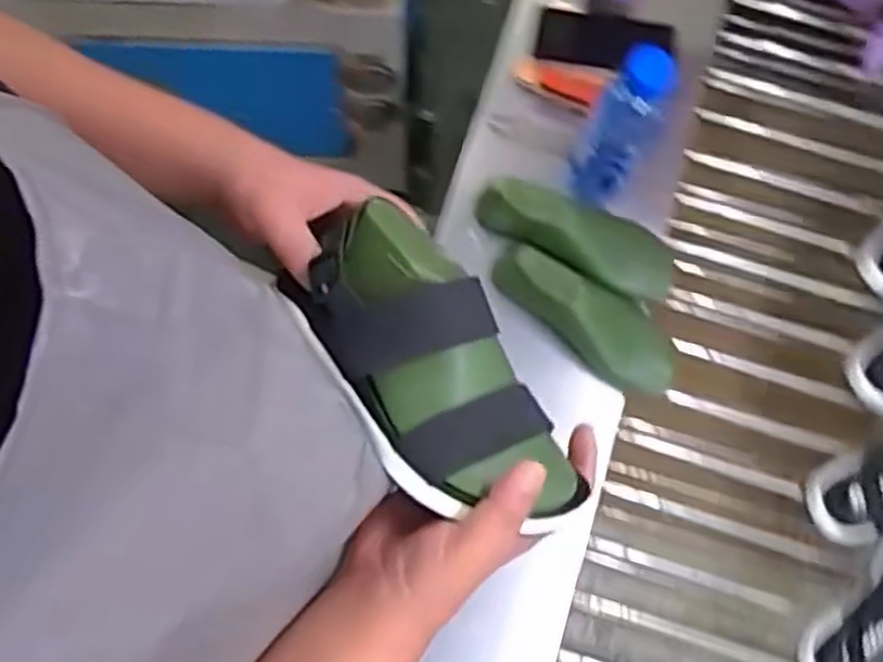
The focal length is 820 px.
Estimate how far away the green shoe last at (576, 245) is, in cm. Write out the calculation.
Edges: (483, 188), (671, 279)
True span: about 21.8 cm
Apparent span = sqrt((671 - 483)^2 + (279 - 188)^2) = 209 px
Depth = focal length * true span / apparent span = 820 * 21.8 / 209 = 85.5 cm
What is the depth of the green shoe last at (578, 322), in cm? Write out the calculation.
Edges: (506, 247), (668, 388)
True span: about 21.8 cm
Apparent span = sqrt((668 - 506)^2 + (388 - 247)^2) = 215 px
Depth = focal length * true span / apparent span = 820 * 21.8 / 215 = 83.1 cm
